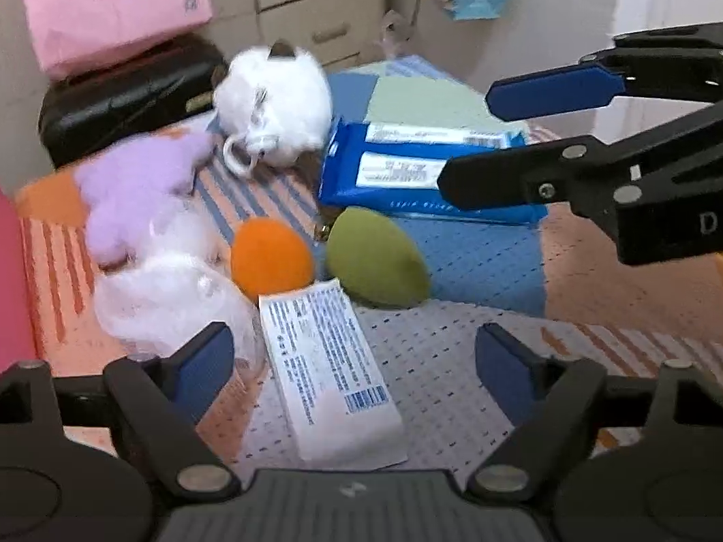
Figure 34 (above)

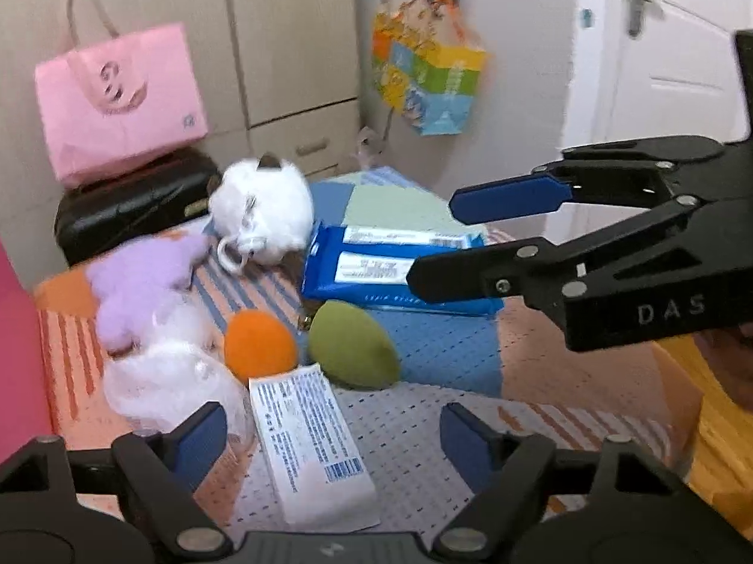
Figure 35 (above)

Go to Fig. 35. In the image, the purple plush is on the left.
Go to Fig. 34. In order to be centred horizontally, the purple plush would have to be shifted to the right.
